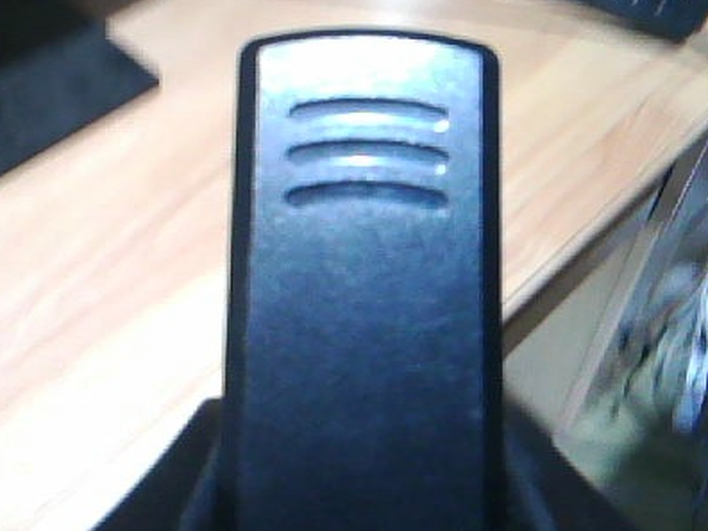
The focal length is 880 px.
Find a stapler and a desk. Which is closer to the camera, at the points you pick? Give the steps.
Stapler: at (362, 331), depth ≈ 9.6 cm
Desk: at (2, 331), depth ≈ 51.0 cm
Compare the depths: 9.6 < 51.0
Answer: stapler
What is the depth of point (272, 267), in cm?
9.9
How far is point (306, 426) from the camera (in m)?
0.090
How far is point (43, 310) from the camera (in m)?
0.519
